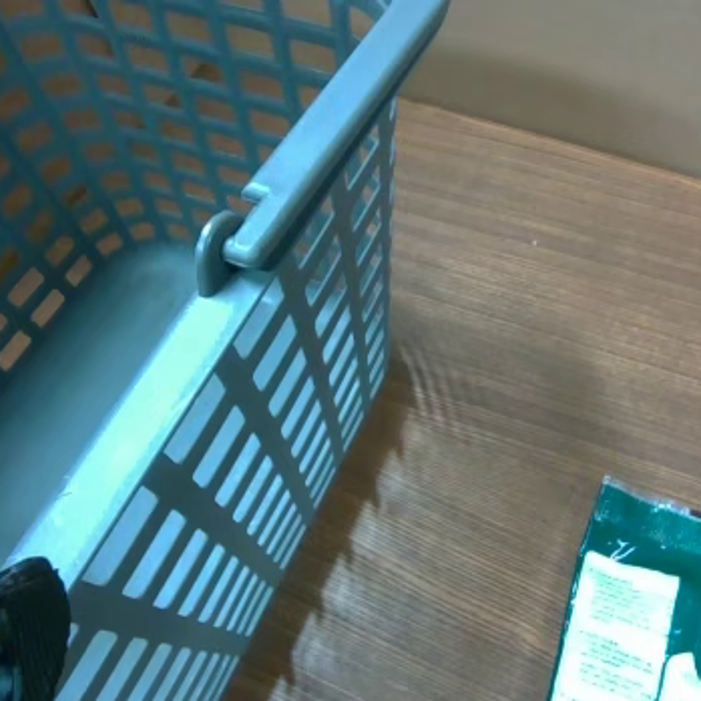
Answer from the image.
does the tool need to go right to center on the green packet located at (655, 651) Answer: Yes.
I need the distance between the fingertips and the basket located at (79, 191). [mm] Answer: 413 mm.
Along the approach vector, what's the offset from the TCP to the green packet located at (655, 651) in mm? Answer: 172 mm.
